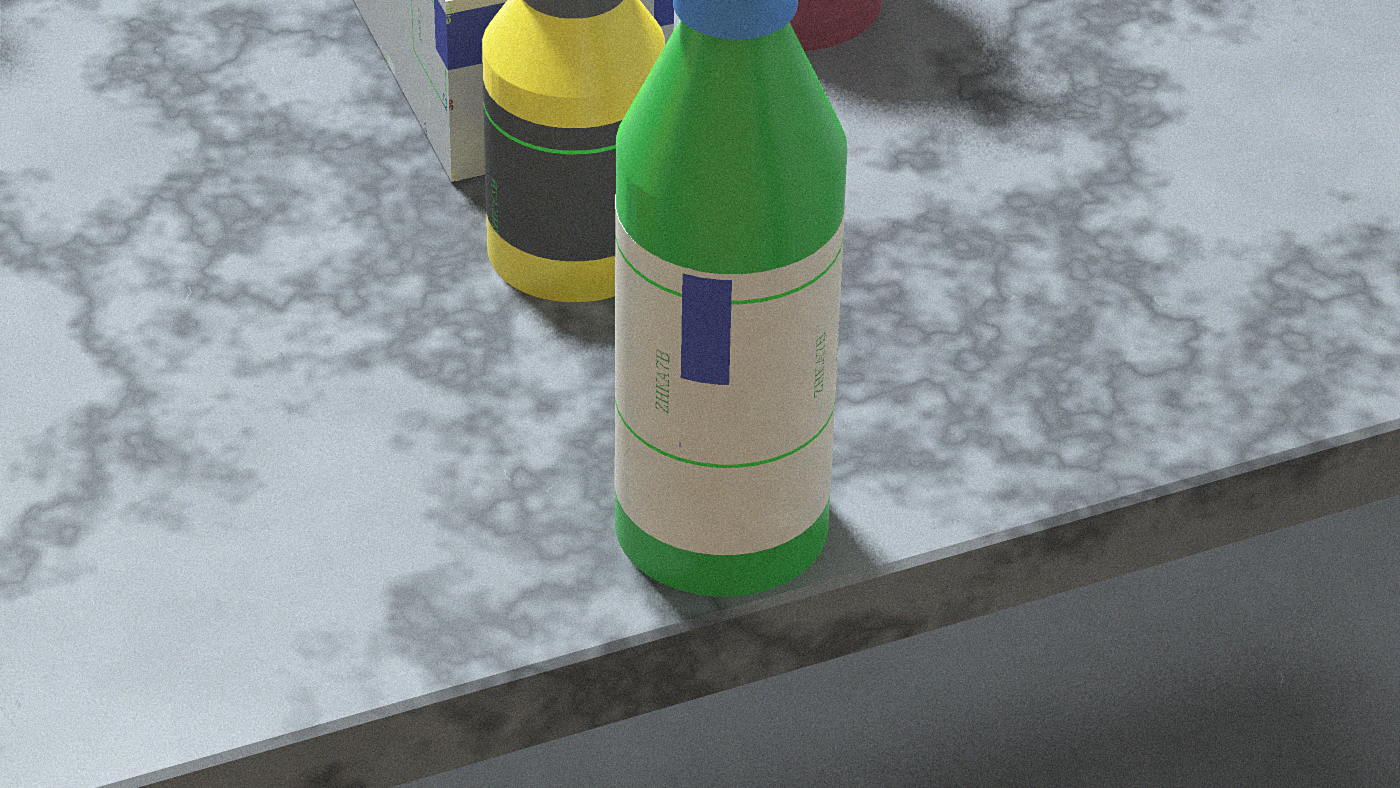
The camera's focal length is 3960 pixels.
> Check: the spot at (768, 410) nearer than 2000 mm to camera? (yes/no)
yes
> From this vantage point, how far off is the spot at (479, 407)? Tell me briefly.
About 1096 mm from the camera.
> Which is farther from the spot the photo was taken from, the spot at (805, 166) or the spot at (378, 23)? Answer in a sentence.
The farther one is the spot at (378, 23).
> How far off is the spot at (165, 413) from whoever took this picture? Answer in a sentence.
I'd estimate 1092 mm.
> how about the spot at (701, 370), is it farther than 2000 mm from the camera
(yes/no)
no
> How far from the camera would you say the spot at (645, 99) is? Answer in a sentence.
Its depth is about 966 mm.
> What's the as-the-crow-flies distance from the spot at (165, 413) to the spot at (768, 410)? Answer in a sentence.
My estimate is 188 mm.
